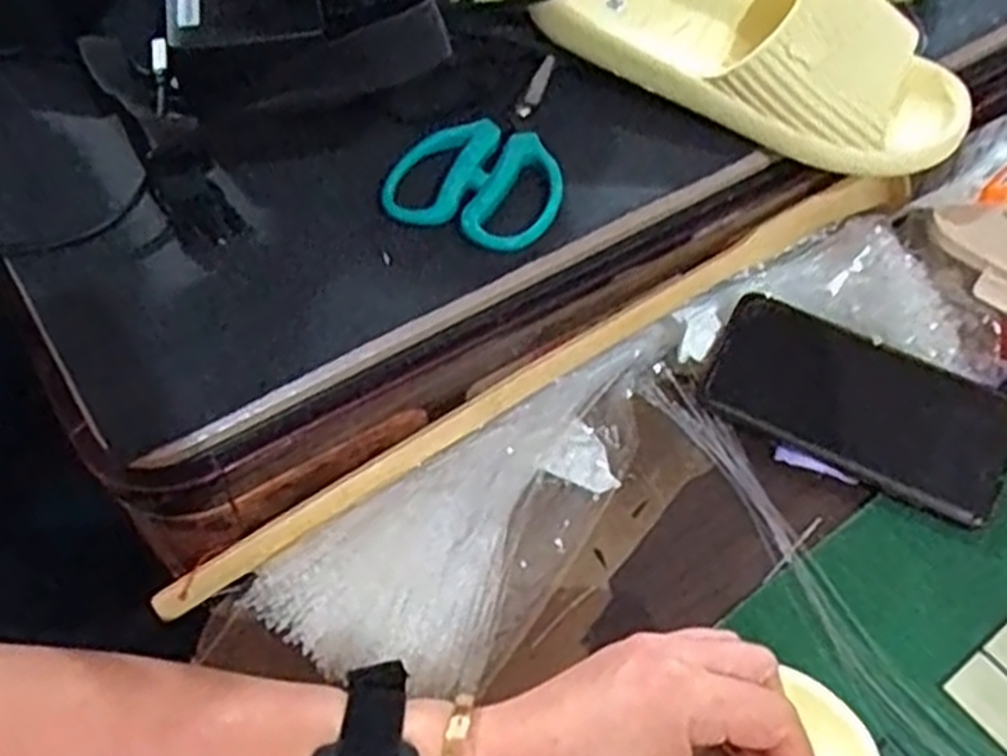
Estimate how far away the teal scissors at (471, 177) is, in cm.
46.0
